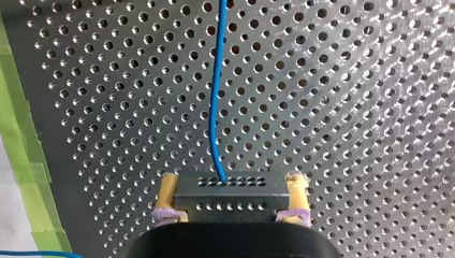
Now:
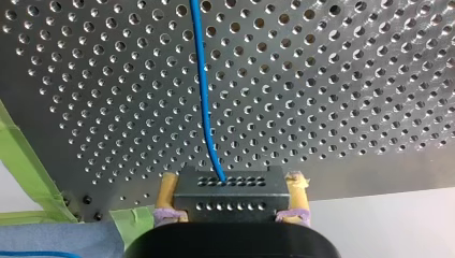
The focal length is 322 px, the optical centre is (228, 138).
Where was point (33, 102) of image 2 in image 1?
[82, 211]
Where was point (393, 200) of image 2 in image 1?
out of view
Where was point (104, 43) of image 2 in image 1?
[148, 170]
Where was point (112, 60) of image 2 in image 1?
[152, 182]
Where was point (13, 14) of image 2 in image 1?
[82, 147]
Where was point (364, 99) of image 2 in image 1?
[356, 223]
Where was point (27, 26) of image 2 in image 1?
[91, 155]
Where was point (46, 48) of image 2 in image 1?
[102, 172]
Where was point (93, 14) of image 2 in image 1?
[144, 150]
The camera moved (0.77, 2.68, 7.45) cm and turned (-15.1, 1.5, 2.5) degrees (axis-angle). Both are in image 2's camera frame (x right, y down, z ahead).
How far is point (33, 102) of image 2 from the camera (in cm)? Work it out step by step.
In image 1: (82, 211)
Lens distortion: small
With the camera's turn undone = (82, 211) rotated by (15.1, -1.5, -2.5) degrees = (77, 132)
Parallax in x = 77 - 33 = 44 px
Pixels from centre = 77 - 228 = -151 px
Depth = (focal length · move right - pixels from centre · move ahead) / parallax = (322 · 0.77 - (-151) · 7.45) / 44 = (247.94 - (-1124.95)) / 44 = 1372.89 / 44 = 31.2 cm
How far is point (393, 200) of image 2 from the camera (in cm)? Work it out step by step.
In image 1: out of view, so can't triangulate
Depth by eye ≈ 38.7 cm
